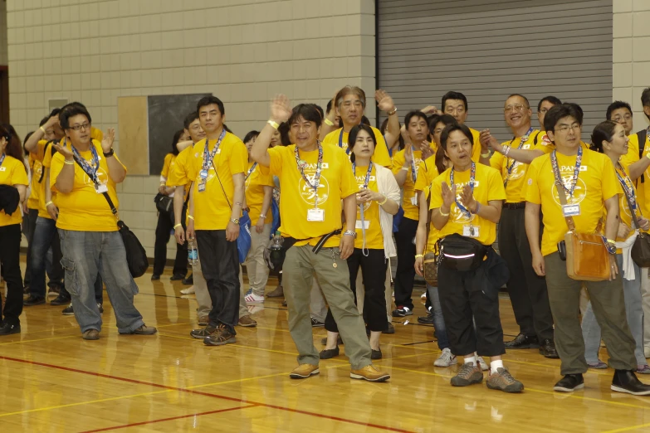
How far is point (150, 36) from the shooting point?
42.2 ft

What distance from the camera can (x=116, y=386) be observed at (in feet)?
19.9

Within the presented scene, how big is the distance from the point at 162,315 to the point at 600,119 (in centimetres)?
468

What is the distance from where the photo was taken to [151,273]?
41.1 ft

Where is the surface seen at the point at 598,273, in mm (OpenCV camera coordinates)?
(1527, 318, 5344)

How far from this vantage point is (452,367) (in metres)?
6.58

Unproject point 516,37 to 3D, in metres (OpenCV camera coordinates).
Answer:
(2.01, -1.87, 10.02)

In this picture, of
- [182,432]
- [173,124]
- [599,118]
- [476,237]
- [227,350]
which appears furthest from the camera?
[173,124]

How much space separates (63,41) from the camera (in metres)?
14.0

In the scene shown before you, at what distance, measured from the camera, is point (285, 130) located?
8.92m

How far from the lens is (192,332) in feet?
26.1

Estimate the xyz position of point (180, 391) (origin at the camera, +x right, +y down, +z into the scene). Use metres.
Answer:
(-0.89, 1.08, 5.91)

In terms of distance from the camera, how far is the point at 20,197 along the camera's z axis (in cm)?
802

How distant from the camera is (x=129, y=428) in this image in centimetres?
503

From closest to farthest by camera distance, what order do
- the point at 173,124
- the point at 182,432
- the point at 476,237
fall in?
1. the point at 182,432
2. the point at 476,237
3. the point at 173,124

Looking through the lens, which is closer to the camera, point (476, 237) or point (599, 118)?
point (476, 237)

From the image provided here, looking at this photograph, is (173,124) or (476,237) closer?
(476,237)

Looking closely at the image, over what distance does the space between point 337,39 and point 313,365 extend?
224 inches

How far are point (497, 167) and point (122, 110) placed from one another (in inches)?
289

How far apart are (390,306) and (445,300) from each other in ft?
7.47

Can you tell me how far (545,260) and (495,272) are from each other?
13.9 inches

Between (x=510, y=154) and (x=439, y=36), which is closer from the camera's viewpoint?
(x=510, y=154)

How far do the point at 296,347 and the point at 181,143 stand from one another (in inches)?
133
